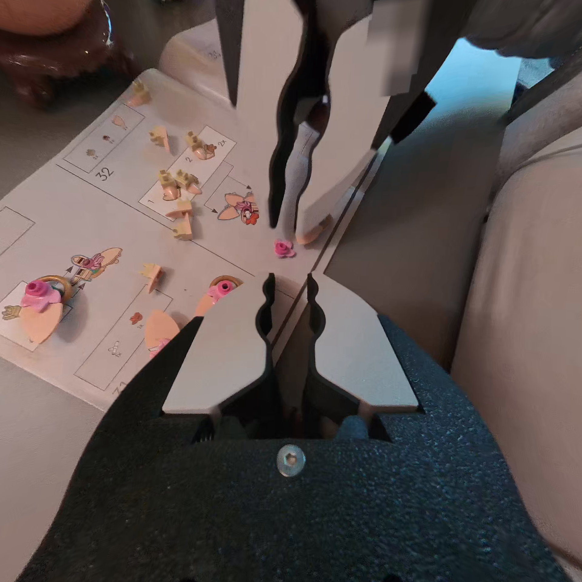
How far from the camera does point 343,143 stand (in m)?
0.104

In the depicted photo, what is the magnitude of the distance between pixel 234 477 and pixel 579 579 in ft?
0.410

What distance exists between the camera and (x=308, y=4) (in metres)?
0.095

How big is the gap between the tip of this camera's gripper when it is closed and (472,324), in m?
0.115

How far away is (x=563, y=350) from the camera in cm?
10.2

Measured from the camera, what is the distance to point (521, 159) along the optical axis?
0.680 feet

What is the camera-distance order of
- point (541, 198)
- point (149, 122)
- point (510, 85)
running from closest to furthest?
point (541, 198)
point (149, 122)
point (510, 85)

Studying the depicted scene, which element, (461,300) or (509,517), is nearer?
(509,517)

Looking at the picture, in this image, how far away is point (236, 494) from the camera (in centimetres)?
4.5

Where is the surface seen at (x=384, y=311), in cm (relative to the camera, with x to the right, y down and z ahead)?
(6.2, 1.3, 16.2)

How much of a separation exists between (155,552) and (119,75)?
9.87 inches

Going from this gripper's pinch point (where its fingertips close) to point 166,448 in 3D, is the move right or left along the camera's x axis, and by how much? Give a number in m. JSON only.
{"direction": "left", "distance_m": 0.028}

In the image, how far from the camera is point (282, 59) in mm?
97

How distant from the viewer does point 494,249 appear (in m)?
0.157

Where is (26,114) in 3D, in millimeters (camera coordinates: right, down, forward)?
(-163, -109, 150)

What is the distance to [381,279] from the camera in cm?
16.8

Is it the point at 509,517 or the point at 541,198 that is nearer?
the point at 509,517

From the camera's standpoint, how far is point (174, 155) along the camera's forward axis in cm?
16.2

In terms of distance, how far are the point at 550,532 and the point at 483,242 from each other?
0.508ft

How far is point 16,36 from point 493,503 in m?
0.274

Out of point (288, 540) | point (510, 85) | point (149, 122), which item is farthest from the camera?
point (510, 85)

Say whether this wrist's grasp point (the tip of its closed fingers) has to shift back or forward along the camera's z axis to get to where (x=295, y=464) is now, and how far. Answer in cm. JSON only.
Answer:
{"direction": "back", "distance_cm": 9.1}

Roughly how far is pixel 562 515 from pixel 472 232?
0.173m

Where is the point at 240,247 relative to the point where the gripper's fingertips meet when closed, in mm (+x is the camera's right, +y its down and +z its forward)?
(-32, -18, 10)

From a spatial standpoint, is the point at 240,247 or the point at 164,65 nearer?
the point at 240,247

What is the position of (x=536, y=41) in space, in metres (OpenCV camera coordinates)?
(0.169, -0.172, 0.168)

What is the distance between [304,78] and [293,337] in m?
0.128
